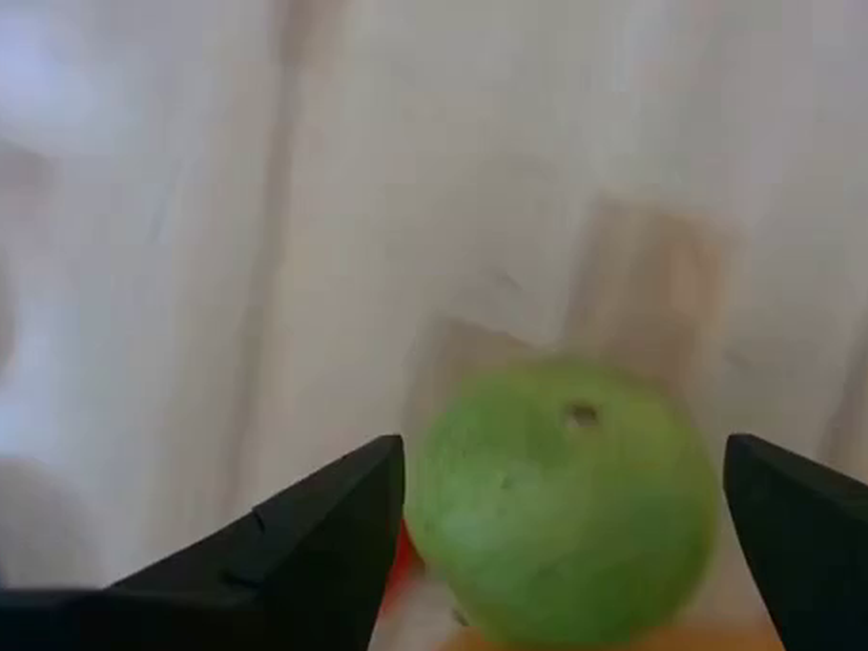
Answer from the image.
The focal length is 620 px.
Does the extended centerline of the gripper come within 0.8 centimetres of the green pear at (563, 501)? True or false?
False
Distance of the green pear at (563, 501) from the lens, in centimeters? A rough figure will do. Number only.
13
